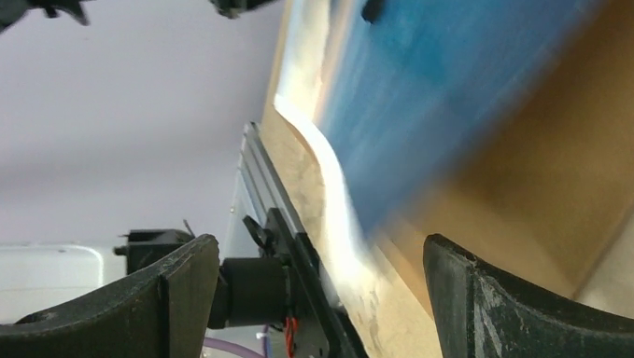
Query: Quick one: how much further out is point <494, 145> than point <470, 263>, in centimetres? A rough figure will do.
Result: 7 cm.
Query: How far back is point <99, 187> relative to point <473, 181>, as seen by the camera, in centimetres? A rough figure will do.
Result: Close to 39 cm.
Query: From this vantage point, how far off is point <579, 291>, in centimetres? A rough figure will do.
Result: About 14 cm.
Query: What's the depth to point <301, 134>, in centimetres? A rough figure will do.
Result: Roughly 41 cm from the viewpoint.
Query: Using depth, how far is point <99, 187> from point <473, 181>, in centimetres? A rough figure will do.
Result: That's roughly 55 cm.
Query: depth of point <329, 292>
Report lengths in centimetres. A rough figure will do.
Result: 32 cm or so.
